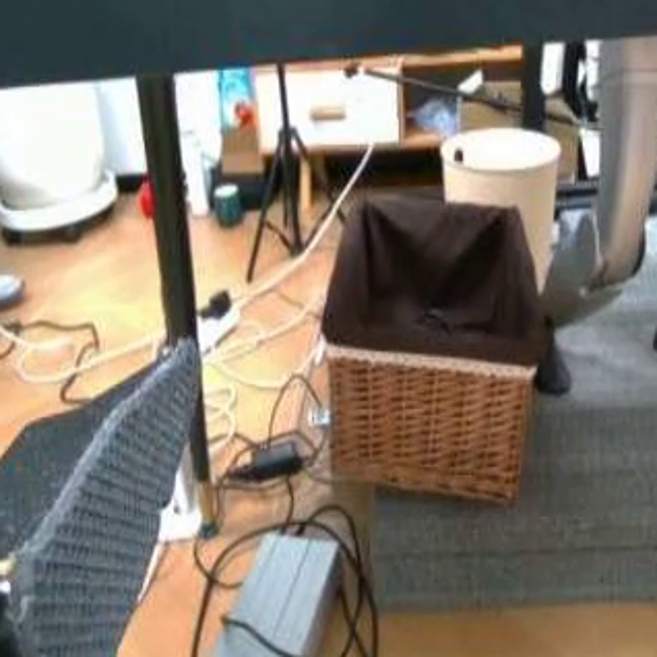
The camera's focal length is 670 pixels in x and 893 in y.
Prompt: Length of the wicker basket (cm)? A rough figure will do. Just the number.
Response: 29

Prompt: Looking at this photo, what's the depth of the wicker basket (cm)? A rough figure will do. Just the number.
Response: 101

